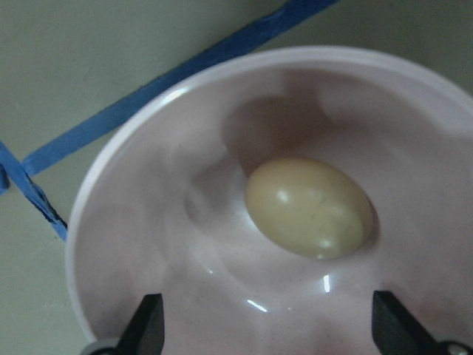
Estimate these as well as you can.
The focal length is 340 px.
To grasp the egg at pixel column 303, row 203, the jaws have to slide right.
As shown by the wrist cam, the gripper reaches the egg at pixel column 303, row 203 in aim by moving up.
